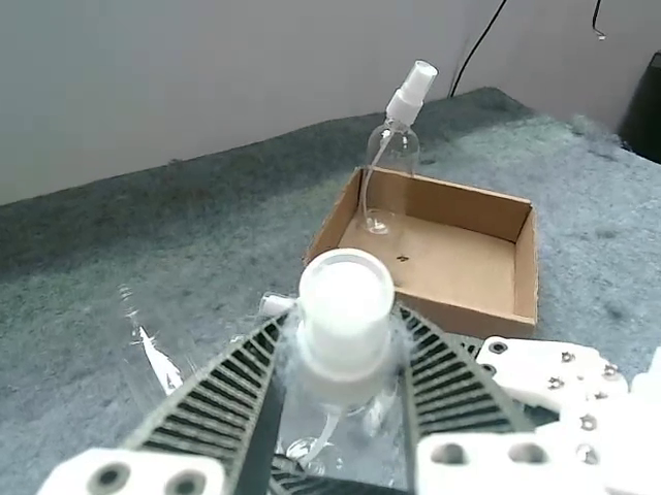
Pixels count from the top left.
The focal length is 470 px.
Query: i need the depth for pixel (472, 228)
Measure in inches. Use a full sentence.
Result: Looking through the camera, pixel (472, 228) is about 16.3 in away.
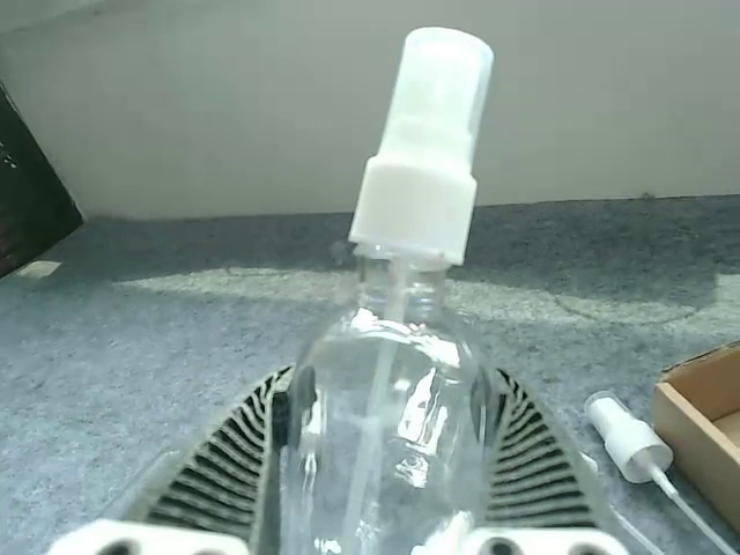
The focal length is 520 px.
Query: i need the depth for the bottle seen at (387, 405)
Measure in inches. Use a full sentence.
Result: Looking through the camera, the bottle seen at (387, 405) is about 3.7 in away.
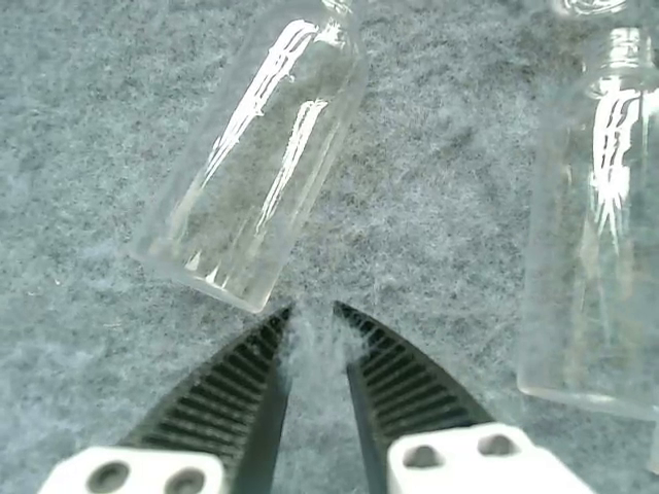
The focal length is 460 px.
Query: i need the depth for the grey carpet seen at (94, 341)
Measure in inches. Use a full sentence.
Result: Looking through the camera, the grey carpet seen at (94, 341) is about 6.1 in away.
